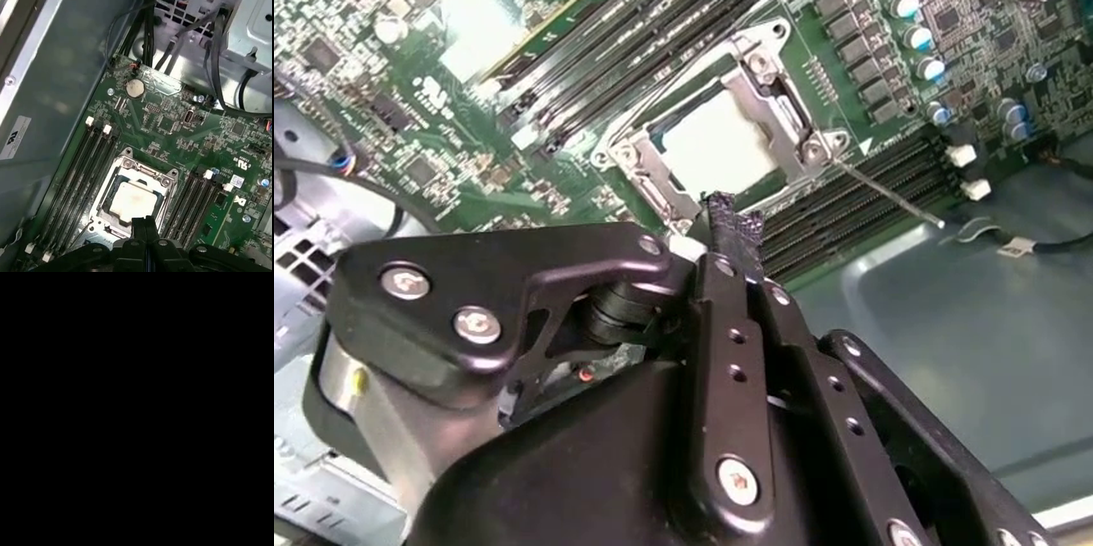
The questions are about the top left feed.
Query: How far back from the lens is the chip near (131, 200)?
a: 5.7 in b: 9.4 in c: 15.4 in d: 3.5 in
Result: b
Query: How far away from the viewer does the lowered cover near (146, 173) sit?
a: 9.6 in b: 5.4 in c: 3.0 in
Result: a
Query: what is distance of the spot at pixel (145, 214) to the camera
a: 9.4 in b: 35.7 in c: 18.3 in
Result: a
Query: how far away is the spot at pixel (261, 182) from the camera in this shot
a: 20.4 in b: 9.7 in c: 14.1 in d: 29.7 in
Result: b
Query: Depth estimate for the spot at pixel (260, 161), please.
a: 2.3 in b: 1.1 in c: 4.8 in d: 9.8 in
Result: d
